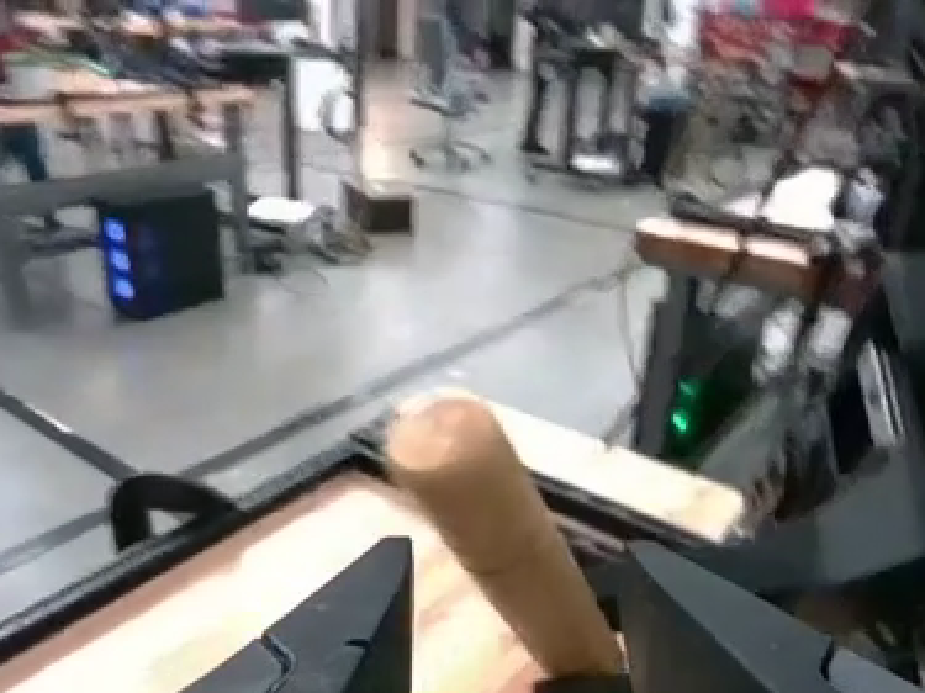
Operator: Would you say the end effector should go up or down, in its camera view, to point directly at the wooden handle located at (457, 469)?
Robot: up
